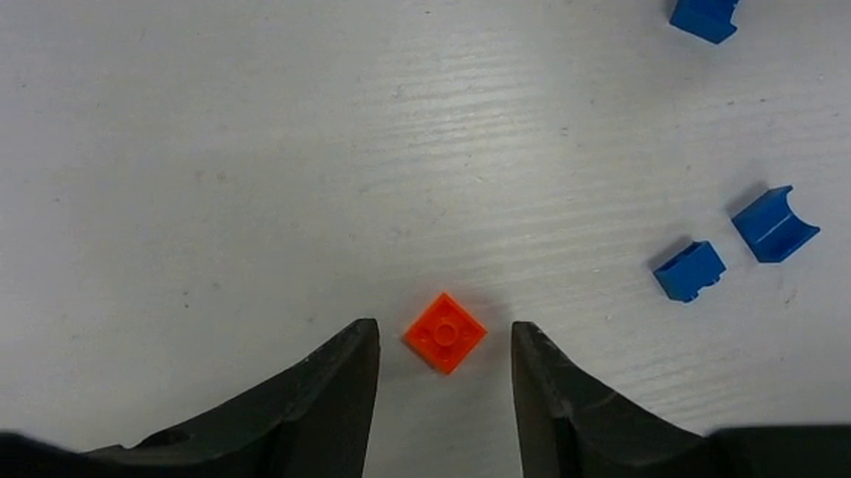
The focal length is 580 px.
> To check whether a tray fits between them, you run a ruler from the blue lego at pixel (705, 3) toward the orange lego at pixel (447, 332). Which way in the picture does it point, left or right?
left
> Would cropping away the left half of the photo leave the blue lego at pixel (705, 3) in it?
yes
